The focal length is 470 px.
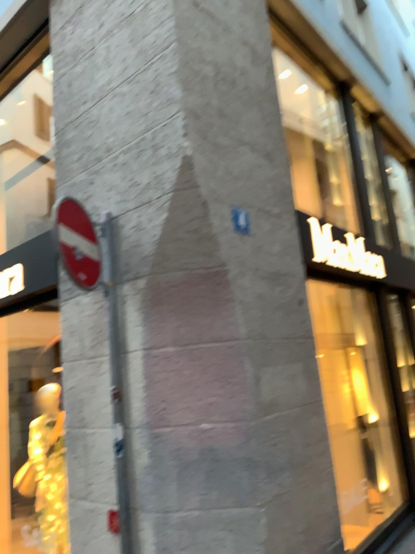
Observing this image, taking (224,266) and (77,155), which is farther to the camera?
(77,155)

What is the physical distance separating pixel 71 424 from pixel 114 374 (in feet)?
1.89

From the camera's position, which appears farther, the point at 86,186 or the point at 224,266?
the point at 86,186

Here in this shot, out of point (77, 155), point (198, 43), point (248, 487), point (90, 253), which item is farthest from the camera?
point (77, 155)

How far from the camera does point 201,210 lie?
107 inches

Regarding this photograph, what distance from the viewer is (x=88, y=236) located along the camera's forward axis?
2.84m

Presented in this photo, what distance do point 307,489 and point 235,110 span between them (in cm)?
261

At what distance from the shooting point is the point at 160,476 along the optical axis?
8.52 ft

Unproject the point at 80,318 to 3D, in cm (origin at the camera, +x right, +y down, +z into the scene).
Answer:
(-86, 32, 315)

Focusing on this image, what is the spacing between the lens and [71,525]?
299cm

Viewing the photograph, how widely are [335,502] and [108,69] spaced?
11.3 feet

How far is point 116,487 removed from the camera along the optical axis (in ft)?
8.95

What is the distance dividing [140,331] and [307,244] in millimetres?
1816

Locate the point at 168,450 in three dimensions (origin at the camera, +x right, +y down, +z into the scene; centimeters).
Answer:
(-21, 101, 262)

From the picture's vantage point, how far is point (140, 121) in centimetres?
290

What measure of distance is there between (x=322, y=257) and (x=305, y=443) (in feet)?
5.44

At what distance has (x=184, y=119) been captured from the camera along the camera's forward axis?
108 inches

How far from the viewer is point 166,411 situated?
8.73 ft

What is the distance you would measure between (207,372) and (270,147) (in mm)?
1868

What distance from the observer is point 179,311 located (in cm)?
275

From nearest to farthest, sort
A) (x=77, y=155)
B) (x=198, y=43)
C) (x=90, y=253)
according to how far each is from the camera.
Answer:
1. (x=90, y=253)
2. (x=198, y=43)
3. (x=77, y=155)

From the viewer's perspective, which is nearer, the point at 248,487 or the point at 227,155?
the point at 248,487

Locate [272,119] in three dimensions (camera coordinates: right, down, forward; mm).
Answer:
(531, -1226, 3758)
